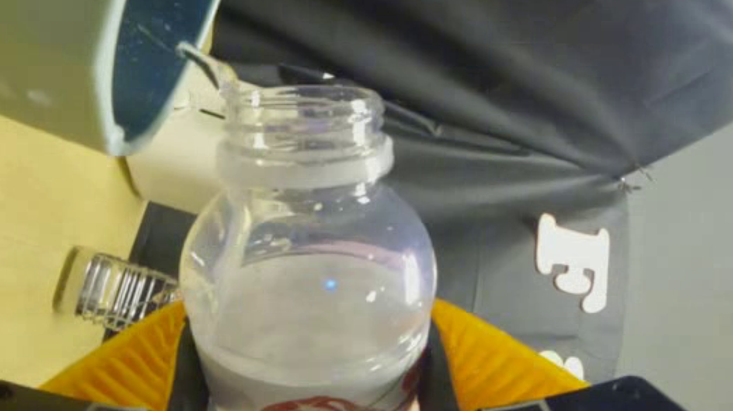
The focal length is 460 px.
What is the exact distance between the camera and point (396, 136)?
1.15 m

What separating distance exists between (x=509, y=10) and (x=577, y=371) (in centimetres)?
108.3

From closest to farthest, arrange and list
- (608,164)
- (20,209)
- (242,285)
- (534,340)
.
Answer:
(242,285)
(20,209)
(534,340)
(608,164)

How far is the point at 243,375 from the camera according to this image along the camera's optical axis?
0.332 feet

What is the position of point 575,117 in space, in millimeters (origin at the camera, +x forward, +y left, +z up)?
(1152, -577, 250)

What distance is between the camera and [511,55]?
37.80 inches

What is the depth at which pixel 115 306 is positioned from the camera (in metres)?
0.38

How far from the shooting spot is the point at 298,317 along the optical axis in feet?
0.32

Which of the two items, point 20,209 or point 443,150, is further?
point 443,150

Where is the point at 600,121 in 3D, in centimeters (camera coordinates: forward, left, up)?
(115.6, -66.0, 23.6)

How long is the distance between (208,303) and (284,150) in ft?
0.15

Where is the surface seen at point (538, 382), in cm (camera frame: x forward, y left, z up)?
(9.9, -4.2, -5.1)

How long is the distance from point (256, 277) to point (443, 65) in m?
1.02

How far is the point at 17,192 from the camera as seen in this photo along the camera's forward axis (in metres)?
0.27

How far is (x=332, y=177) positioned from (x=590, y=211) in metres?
1.46

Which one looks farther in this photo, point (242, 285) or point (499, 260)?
point (499, 260)

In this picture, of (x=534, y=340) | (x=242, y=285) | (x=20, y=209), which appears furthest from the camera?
(x=534, y=340)

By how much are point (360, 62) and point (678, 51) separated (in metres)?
0.79

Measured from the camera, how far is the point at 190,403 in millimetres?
96

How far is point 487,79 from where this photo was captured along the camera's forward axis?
105.2 cm

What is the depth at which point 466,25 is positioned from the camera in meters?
0.89

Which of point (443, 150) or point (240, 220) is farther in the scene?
point (443, 150)

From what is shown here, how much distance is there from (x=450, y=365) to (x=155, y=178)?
1.404ft
